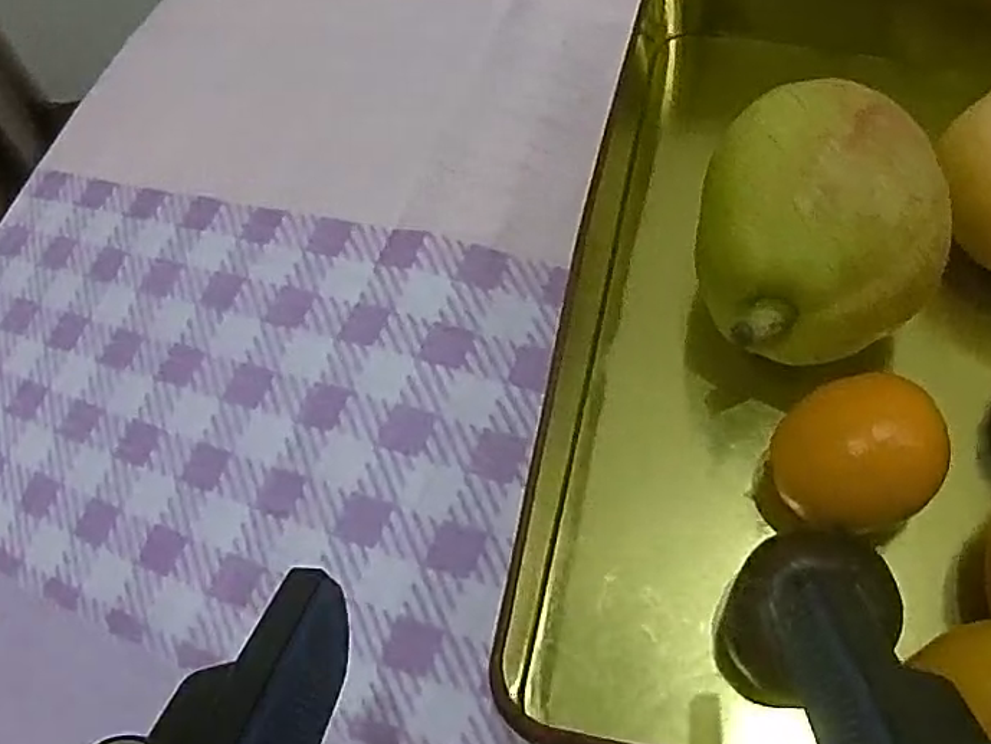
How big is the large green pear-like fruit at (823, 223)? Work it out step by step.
True size ≈ 6.3 cm
Edges: (823, 79), (823, 361)
Apparent size = 361 − 79 = 282 px
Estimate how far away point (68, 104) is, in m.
0.956
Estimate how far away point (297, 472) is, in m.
0.221
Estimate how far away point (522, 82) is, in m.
0.282
